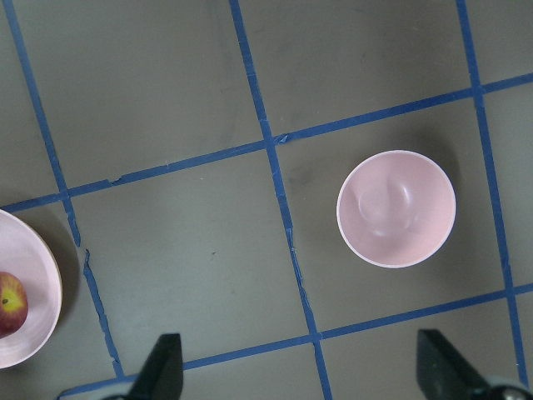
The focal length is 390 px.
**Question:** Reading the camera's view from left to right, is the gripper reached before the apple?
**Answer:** no

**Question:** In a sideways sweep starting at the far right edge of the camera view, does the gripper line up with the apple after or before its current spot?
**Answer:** after

